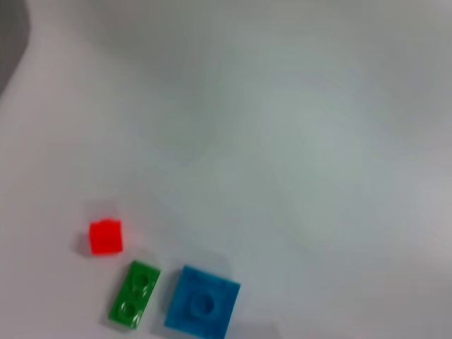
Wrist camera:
object width the green block at 126,312: 1.5 cm
measured depth of the red block at 106,238: 21.5 cm
gripper opening for the red block at 106,238: 1.5 cm
dist the red block at 106,238 to the green block at 126,312: 3.8 cm
